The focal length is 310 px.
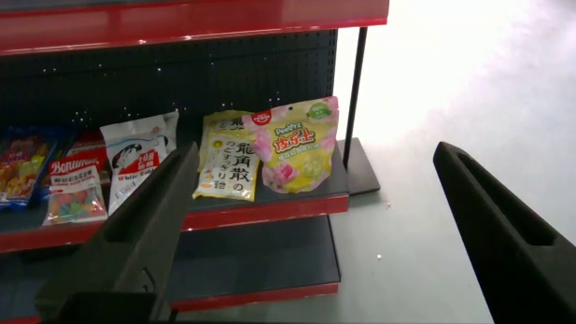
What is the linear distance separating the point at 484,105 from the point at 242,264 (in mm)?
1446

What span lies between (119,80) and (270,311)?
2.643 feet

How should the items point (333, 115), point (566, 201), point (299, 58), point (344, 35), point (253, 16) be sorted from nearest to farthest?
point (253, 16)
point (333, 115)
point (299, 58)
point (566, 201)
point (344, 35)

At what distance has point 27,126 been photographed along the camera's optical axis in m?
0.791

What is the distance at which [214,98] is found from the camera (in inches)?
31.42

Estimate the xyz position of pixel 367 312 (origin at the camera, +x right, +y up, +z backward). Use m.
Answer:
(0.261, -0.493, -0.998)

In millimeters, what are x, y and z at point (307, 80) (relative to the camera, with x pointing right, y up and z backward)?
(52, 207, -789)

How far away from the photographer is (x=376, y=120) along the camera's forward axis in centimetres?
151.9

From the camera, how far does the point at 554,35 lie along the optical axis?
187.8cm

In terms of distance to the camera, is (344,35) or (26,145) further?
(344,35)

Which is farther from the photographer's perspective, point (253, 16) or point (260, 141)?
point (260, 141)

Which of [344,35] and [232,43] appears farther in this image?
[344,35]

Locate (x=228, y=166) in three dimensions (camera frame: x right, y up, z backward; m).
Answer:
(-0.132, -0.011, -0.691)

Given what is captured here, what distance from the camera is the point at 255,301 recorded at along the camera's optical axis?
997mm

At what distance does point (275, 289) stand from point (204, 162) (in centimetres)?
48.8

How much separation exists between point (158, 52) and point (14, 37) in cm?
38.0

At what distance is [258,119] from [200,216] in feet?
0.837

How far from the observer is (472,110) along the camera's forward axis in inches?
61.21

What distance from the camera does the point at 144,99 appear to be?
777 mm

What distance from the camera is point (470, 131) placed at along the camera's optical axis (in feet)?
4.867

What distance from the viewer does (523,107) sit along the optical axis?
156.8 cm

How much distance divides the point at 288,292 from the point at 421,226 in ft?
1.911

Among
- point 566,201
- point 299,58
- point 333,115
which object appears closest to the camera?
point 333,115
